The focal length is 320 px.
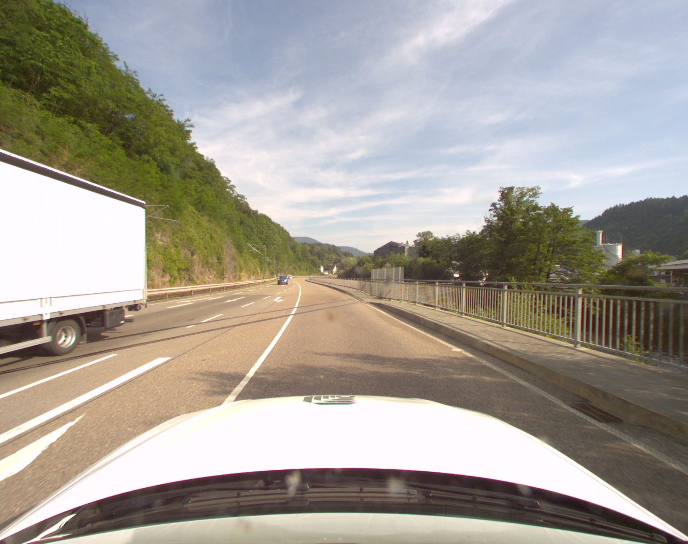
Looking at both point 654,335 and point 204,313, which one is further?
point 204,313

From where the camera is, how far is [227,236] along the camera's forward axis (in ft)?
227

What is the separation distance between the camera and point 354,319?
1149cm

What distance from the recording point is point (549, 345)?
6.47 meters

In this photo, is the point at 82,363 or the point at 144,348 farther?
the point at 144,348

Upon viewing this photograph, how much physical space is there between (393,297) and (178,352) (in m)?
14.5

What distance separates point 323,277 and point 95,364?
63832 millimetres

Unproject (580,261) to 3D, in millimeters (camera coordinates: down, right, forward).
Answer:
(-1416, 33593, 47619)

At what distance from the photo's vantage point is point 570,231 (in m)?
46.5

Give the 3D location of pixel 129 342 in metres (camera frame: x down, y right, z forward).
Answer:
(1.72, -5.29, 7.45)

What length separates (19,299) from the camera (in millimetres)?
5028

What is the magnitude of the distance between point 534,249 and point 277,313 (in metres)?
49.2

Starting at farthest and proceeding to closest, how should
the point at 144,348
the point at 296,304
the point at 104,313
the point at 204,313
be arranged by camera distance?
the point at 296,304 → the point at 204,313 → the point at 104,313 → the point at 144,348

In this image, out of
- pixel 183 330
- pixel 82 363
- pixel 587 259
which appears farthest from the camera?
pixel 587 259

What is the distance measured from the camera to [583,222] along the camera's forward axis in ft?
151

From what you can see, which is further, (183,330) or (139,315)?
(183,330)

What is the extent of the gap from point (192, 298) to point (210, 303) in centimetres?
498

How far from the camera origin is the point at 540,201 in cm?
5943

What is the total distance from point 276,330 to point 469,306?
6141 mm

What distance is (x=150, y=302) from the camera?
8989 millimetres

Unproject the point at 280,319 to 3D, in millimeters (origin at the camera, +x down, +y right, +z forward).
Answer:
(1728, -2363, 11507)

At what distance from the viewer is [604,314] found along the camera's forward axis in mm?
5631

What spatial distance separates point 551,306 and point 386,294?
15.0 m
